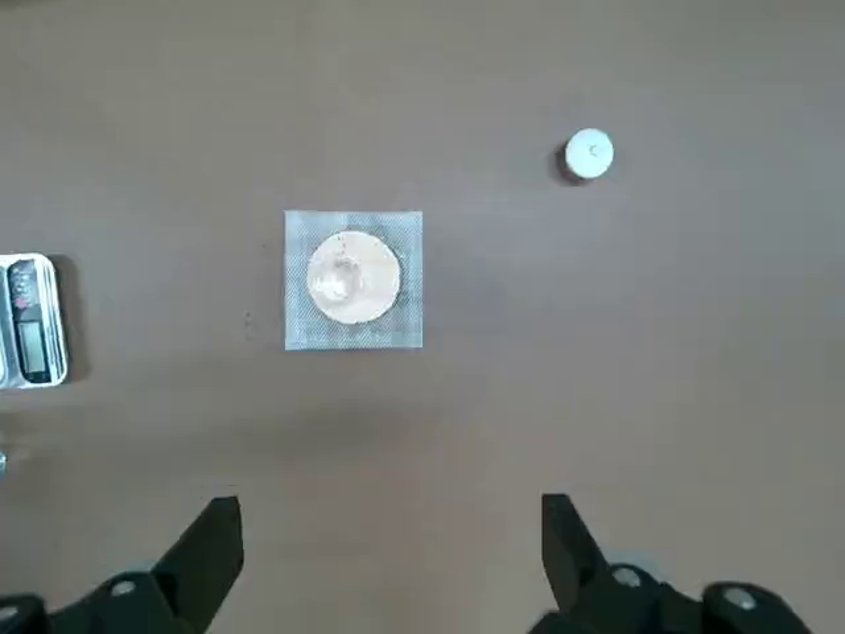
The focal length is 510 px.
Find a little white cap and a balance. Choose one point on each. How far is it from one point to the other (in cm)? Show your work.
Little white cap: pixel (588, 155), depth ≈ 55.0 cm
Balance: pixel (33, 350), depth ≈ 56.8 cm
Offset in the image plane ≈ 65.0 cm
Depth offset = 56.8 − 55.0 = 1.8 cm
Straight-line distance = √(offset in the image plane² + depth offset²) = √(65.0² + 1.8²) = 65.0 cm
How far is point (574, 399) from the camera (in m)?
0.604
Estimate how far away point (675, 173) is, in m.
0.585
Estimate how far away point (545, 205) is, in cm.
58.7
